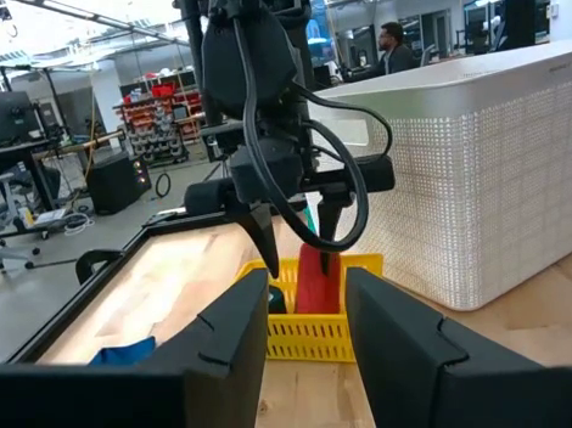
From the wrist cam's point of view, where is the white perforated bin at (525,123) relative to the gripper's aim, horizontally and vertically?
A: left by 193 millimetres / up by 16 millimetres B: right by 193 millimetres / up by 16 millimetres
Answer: B
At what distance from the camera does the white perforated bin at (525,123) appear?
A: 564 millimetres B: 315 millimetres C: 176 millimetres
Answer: B
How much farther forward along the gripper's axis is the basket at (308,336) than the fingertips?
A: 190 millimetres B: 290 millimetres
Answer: A
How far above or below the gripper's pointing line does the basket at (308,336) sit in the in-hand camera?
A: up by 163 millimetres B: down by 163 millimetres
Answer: B
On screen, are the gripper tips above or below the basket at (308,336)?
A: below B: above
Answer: B
